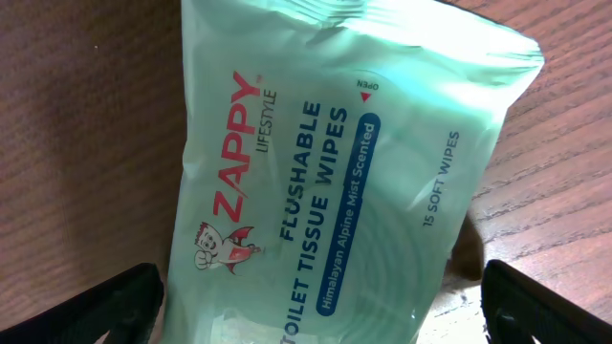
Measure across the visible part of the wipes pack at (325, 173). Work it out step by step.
Physical size: about 7.0 cm
Endpoints: (183, 164), (477, 183)
Size in pixels = sqrt((477 - 183)^2 + (183 - 164)^2) = 295 px
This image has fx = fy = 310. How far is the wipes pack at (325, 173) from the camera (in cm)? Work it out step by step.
Distance from the camera = focal length * physical size / size in pixels = 310 * 7.0 / 295 = 7.4 cm
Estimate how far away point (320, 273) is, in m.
0.07
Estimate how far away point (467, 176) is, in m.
0.07
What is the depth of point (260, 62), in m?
0.07
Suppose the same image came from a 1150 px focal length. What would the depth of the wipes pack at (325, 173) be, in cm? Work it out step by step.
Distance from the camera = focal length * physical size / size in pixels = 1150 * 7.0 / 295 = 27.3 cm
